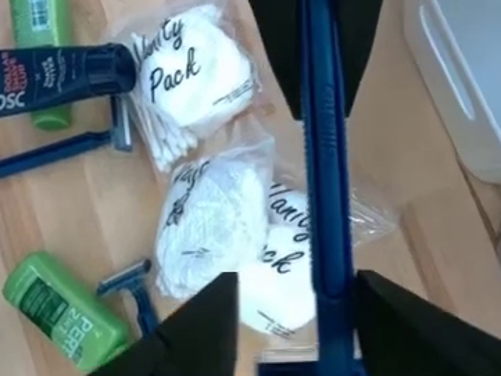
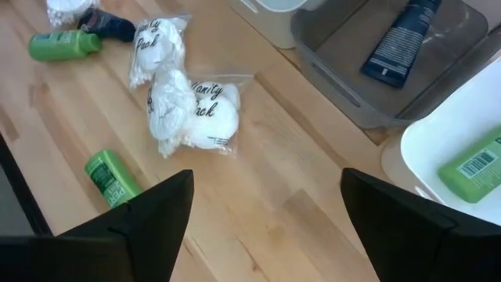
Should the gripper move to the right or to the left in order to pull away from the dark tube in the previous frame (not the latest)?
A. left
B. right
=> B. right
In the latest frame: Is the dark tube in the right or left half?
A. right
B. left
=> A. right
